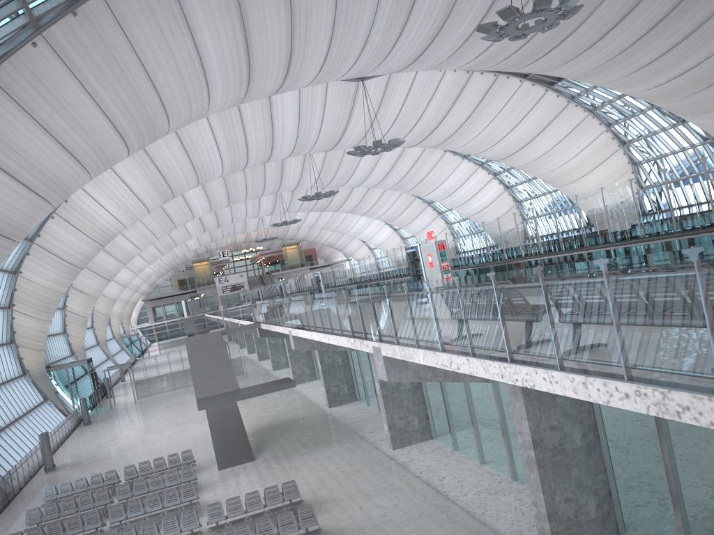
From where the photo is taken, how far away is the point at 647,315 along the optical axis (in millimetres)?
4838

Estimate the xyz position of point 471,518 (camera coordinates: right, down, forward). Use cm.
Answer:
(275, 607, 1492)

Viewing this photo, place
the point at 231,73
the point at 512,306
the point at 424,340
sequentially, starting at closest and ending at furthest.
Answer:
the point at 512,306
the point at 424,340
the point at 231,73

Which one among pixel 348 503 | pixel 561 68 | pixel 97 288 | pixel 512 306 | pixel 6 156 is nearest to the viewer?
pixel 512 306

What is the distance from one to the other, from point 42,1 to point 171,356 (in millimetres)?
33083

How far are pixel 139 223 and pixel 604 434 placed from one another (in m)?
52.6

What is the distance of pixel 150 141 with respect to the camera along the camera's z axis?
95.5ft

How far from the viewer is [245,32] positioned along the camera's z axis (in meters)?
24.8

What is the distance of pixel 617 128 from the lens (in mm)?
49492

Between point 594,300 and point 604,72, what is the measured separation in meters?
35.7

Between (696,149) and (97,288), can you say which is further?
(97,288)

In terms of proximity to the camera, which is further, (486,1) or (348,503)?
(486,1)

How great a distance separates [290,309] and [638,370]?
16.2 metres

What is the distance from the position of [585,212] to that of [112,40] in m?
17.2

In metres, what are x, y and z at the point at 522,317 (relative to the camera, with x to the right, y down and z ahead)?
(1.77, 0.53, 6.62)

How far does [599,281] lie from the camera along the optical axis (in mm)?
5299

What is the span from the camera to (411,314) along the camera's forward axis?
9.80 metres

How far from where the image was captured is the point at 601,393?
18.4 feet

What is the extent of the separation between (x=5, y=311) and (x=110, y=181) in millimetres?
10305

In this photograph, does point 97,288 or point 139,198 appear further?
point 97,288

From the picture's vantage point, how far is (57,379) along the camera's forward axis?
4602cm

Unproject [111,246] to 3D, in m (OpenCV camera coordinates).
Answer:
(-22.95, -1.93, 57.90)

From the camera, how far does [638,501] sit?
1220cm
